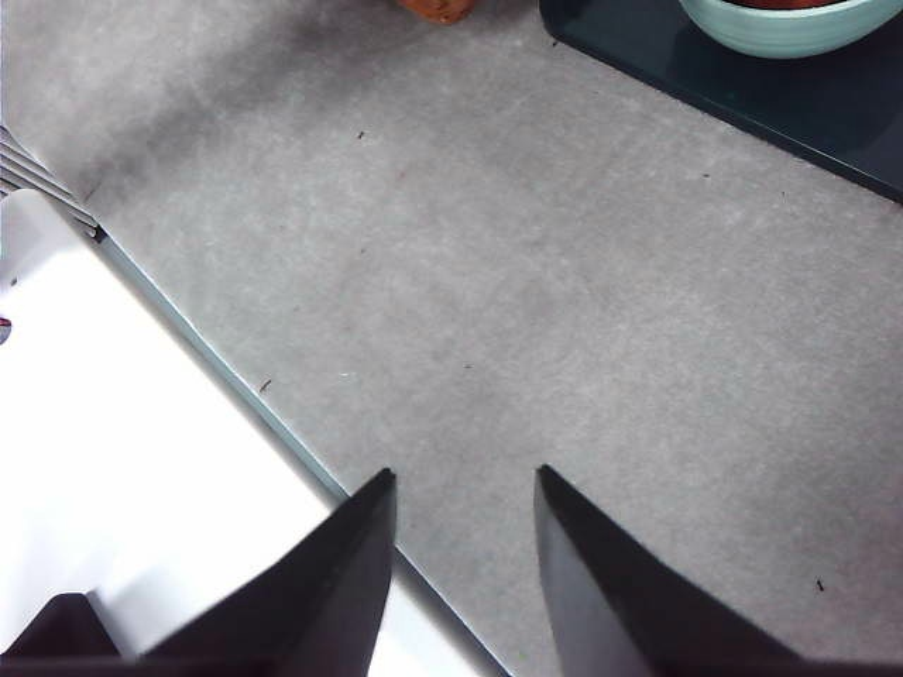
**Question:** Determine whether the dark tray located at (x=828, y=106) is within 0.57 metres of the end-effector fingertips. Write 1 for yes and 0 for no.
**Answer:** 1

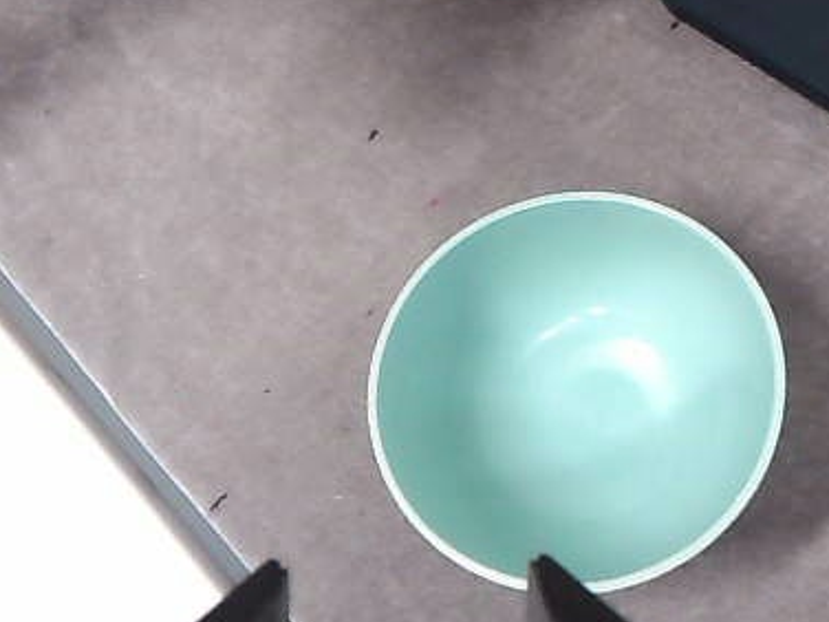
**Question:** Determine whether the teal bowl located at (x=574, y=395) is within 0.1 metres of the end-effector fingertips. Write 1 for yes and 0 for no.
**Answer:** 0

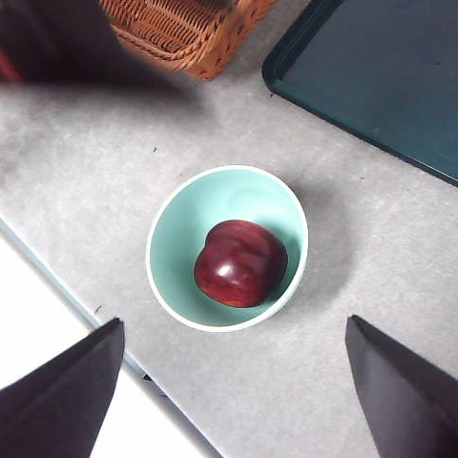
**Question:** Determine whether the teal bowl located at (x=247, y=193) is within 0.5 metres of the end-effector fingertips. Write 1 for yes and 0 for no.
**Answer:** 1

